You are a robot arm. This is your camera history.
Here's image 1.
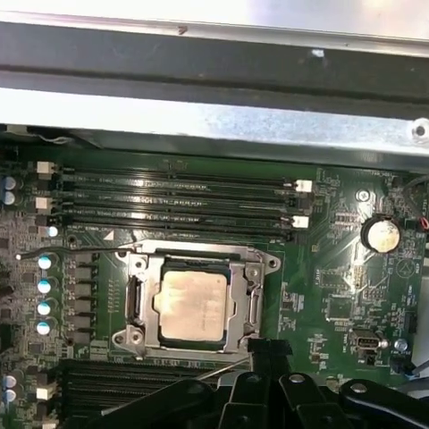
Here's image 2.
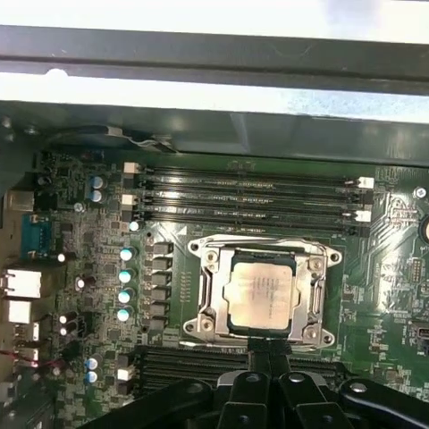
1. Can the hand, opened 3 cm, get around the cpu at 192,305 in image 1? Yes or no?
no
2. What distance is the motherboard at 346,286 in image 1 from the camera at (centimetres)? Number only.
23
